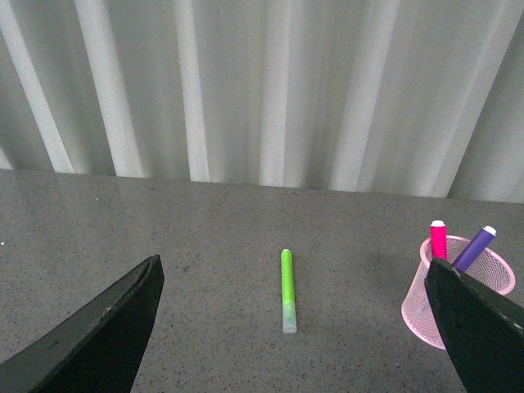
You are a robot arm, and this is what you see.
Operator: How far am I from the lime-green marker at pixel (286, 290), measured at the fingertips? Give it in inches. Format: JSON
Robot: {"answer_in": 13.1}
